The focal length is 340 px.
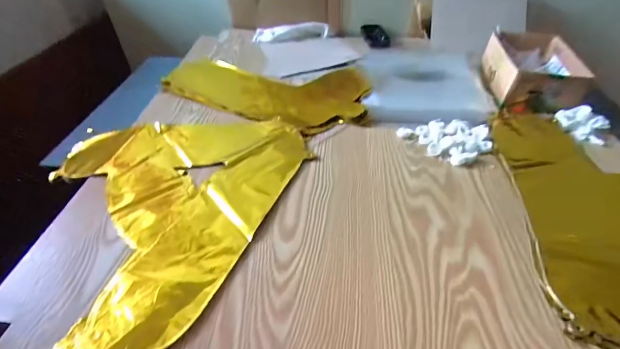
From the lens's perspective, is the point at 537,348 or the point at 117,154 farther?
the point at 117,154

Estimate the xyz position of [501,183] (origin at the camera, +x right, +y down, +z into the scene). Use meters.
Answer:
(0.268, 0.013, 0.472)

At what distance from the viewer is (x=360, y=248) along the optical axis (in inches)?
15.64

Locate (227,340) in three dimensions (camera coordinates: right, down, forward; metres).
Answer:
(-0.078, 0.157, 0.320)

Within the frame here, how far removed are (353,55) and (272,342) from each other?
26.13 inches

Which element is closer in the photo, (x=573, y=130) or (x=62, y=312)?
(x=62, y=312)

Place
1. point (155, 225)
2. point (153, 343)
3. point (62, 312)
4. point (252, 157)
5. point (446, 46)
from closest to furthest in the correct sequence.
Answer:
point (153, 343) < point (62, 312) < point (155, 225) < point (252, 157) < point (446, 46)

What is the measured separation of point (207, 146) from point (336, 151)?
8.14 inches

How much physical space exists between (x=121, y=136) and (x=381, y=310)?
1.575ft

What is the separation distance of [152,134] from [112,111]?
20.1 cm

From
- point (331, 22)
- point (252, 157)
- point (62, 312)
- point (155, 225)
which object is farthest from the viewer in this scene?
point (331, 22)

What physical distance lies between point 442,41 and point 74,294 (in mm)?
838

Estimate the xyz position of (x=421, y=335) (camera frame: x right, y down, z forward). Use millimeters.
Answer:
(106, 153, 321)

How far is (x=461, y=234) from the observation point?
408mm

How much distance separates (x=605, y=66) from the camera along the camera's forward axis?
2.413ft

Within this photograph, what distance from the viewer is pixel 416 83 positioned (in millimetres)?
686

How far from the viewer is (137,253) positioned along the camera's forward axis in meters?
0.39

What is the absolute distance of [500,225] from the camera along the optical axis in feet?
1.36

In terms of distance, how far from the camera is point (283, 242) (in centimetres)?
40.6

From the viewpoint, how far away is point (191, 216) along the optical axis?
435 millimetres

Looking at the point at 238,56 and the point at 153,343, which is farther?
the point at 238,56

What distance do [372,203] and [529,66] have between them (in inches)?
19.69

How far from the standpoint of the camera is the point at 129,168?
501mm
